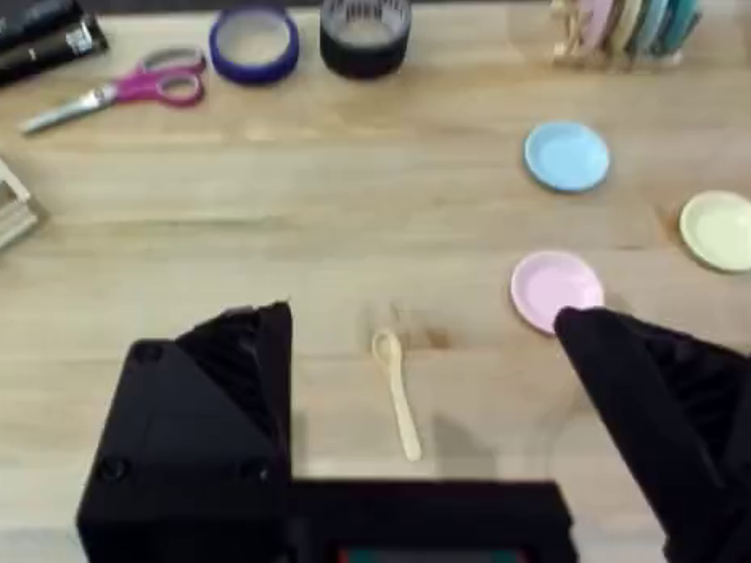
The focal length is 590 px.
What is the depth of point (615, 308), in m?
0.516
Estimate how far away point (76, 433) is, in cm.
49.1
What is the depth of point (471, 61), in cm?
63.1
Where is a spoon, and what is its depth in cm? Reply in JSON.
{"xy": [388, 353], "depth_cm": 50.8}
